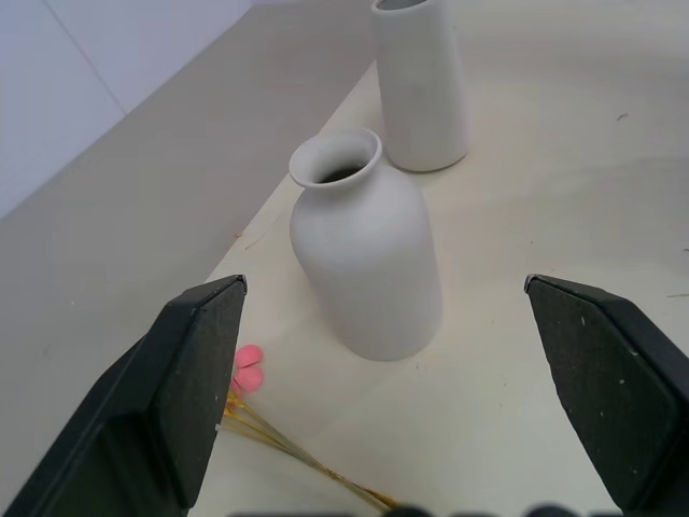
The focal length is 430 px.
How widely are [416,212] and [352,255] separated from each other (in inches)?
1.64

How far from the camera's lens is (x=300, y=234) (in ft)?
0.695

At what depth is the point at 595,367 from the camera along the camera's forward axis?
76mm

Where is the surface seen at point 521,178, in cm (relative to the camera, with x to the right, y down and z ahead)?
(14.8, -6.9, 35.4)

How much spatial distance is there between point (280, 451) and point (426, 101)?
0.278m

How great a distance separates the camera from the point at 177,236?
1.446 ft

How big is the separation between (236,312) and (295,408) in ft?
0.655

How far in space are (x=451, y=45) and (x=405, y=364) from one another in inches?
9.53

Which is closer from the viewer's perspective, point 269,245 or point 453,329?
point 453,329

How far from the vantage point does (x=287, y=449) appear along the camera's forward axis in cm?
26.0

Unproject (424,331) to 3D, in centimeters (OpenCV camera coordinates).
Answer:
(5.1, 4.5, 27.2)

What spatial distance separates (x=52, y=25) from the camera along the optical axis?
0.572 metres

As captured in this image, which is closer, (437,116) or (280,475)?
(280,475)

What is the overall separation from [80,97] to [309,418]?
612mm

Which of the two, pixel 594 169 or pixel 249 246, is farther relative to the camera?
pixel 249 246

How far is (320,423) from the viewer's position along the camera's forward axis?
26.8cm

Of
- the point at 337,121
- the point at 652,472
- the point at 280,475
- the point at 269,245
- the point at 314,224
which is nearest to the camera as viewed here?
the point at 652,472

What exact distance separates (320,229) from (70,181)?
55.4 cm

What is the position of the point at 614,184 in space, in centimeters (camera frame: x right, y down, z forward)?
(20.6, -5.9, 32.1)

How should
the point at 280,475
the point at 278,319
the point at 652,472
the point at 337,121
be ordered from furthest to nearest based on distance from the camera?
the point at 337,121 > the point at 278,319 > the point at 280,475 > the point at 652,472

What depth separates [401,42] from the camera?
1.006ft

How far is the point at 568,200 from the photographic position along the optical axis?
0.325 m

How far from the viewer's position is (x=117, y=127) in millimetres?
678
